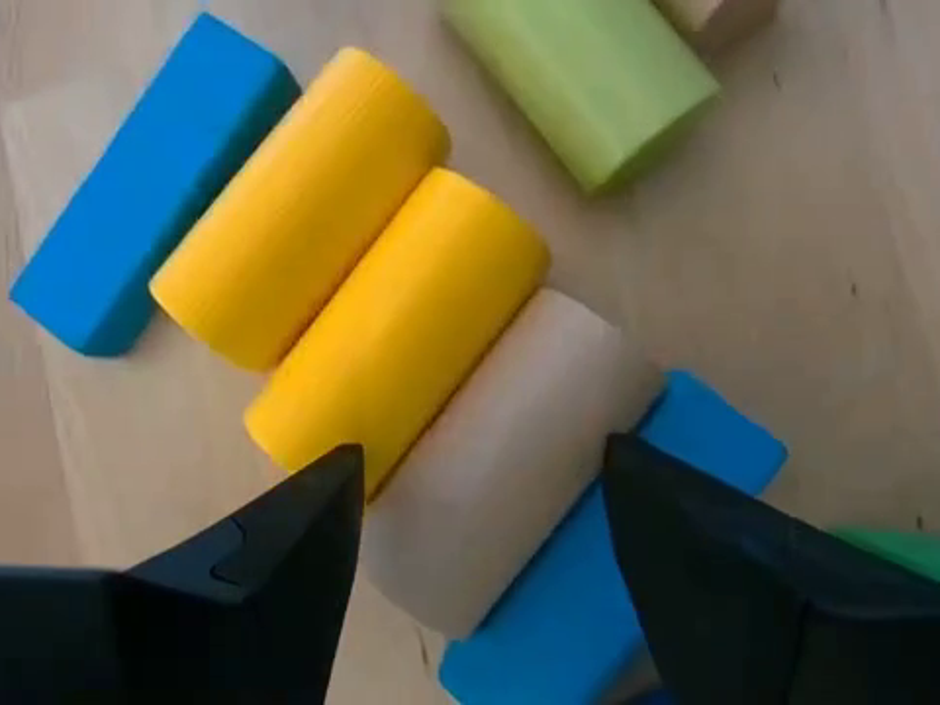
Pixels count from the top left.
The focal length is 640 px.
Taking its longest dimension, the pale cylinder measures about 62 mm.
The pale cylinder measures 28 mm across.
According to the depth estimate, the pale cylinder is 109 mm from the camera.
